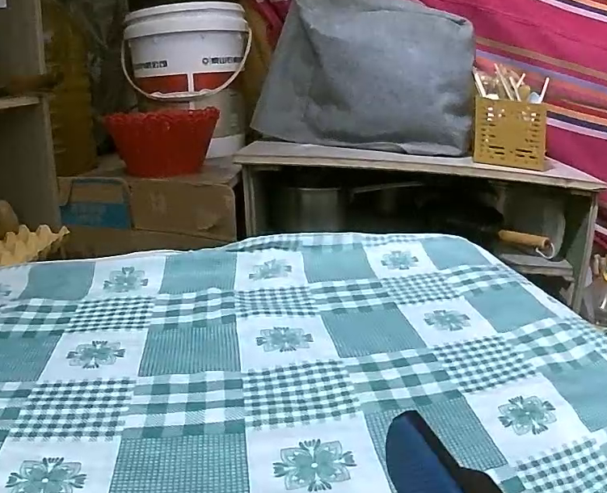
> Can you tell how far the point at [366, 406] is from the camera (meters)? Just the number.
0.333
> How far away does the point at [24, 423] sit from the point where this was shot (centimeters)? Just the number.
28.7
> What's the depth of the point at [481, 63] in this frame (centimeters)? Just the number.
117.5
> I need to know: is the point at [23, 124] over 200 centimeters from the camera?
no
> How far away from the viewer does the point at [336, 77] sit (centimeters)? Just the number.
101.2
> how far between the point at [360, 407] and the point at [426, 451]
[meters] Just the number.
0.247
